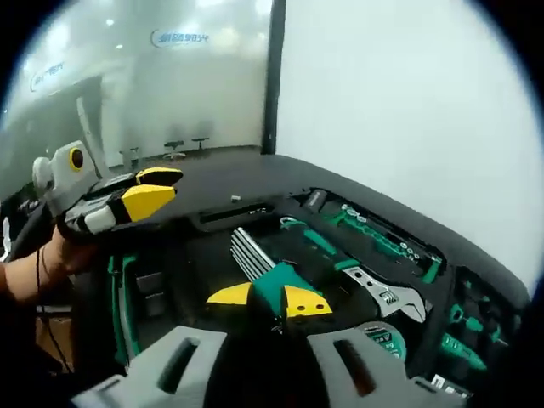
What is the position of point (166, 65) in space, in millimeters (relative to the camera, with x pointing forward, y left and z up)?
(441, 392, 520)

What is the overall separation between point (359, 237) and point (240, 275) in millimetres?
144

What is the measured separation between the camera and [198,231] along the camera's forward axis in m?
0.190

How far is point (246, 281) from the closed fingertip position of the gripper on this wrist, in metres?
0.033

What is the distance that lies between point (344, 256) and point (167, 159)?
28.11 inches

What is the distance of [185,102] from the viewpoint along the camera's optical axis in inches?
22.26

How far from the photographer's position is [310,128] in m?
0.623

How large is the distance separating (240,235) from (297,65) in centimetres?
73.6

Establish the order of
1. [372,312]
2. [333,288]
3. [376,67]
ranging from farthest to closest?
[376,67]
[333,288]
[372,312]

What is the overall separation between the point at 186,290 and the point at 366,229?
0.220 m

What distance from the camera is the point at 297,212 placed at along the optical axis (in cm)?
24.6

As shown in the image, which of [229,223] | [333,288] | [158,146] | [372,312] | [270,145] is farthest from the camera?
[270,145]

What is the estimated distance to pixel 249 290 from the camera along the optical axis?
98 millimetres

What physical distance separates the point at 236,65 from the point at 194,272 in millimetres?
791

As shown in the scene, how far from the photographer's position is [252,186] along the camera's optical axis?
0.399 m

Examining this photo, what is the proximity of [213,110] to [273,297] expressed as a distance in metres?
0.736

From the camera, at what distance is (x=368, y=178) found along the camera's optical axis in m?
0.482

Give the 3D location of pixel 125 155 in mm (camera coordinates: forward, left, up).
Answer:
(518, 567, 191)

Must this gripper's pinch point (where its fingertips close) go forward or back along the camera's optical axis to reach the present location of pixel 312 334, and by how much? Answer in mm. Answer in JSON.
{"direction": "back", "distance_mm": 71}

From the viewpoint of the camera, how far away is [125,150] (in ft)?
1.671

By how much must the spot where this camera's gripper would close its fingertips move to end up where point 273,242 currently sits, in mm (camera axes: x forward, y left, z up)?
(57, 8, 15)

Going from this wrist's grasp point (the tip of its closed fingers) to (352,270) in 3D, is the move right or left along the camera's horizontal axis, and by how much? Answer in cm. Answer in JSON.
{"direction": "right", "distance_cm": 6.7}

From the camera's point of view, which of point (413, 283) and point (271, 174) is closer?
point (413, 283)

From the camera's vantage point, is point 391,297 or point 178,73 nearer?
point 391,297

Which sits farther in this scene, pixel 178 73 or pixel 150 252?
pixel 178 73

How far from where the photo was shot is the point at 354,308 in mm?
111

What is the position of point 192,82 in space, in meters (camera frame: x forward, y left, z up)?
(0.538, 0.302, 0.472)
